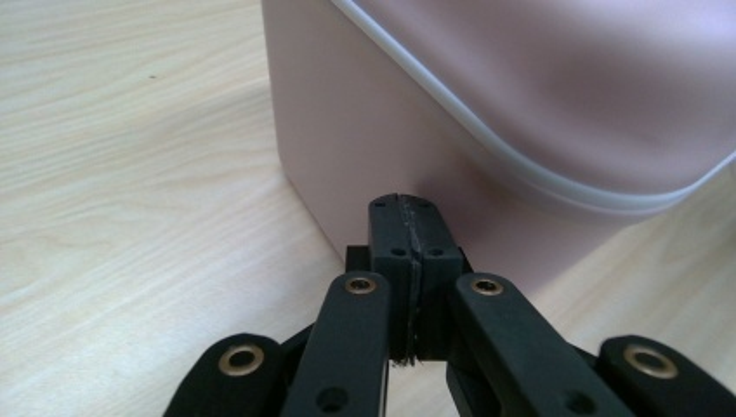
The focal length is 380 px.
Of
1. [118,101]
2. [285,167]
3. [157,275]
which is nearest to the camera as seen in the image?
[157,275]

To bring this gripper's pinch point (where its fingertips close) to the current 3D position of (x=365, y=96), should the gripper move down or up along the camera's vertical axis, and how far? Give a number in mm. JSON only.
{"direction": "up", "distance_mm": 36}

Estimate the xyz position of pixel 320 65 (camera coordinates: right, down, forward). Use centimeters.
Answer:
(-1.5, -4.6, 12.1)

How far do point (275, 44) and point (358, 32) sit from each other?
85 millimetres

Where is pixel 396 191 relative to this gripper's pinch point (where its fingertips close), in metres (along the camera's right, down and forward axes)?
(-0.002, -0.011, 0.000)

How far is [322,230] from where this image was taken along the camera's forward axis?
20.5 centimetres

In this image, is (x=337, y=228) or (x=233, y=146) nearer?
(x=337, y=228)

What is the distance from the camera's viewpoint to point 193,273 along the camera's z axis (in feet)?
0.597

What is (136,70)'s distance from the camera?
260mm

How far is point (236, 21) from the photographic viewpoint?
0.308 metres

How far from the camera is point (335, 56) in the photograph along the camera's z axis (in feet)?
0.342

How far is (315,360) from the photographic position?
55 millimetres

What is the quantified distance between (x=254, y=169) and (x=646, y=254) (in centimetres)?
24.1

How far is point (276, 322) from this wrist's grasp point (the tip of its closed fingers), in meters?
0.092

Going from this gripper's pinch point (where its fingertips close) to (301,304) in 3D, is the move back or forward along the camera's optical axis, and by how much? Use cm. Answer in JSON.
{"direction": "forward", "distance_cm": 6.7}

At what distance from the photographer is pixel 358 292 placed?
2.77 inches

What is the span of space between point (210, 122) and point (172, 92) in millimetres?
39

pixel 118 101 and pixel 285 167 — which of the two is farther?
pixel 118 101

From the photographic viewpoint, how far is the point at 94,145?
21.8 cm

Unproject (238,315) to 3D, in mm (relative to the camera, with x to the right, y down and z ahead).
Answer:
(-59, 50, 173)

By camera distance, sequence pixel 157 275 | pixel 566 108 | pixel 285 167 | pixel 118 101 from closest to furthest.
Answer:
1. pixel 566 108
2. pixel 157 275
3. pixel 285 167
4. pixel 118 101

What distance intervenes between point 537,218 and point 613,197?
1.4 centimetres

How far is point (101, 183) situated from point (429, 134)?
0.199m

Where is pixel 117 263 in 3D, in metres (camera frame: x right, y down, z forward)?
(-0.120, 0.027, 0.180)

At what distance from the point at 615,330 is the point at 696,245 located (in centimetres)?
9.7

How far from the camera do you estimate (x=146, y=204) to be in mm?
201

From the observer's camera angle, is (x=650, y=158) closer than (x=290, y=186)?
Yes
